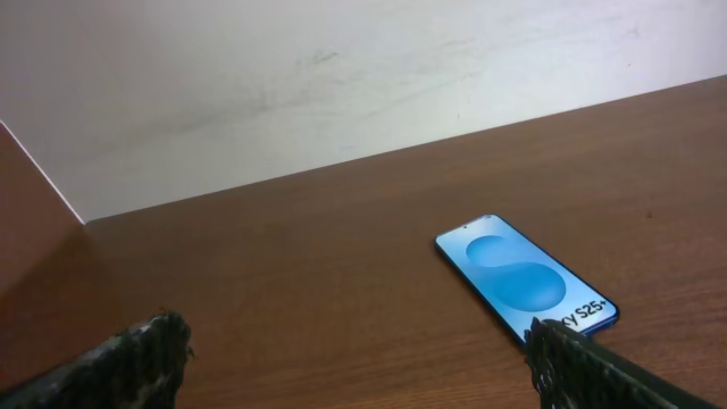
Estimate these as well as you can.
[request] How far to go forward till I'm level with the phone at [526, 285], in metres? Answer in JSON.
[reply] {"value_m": 0.173}
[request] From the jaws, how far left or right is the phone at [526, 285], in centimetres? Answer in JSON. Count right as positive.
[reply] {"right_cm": 13.4}
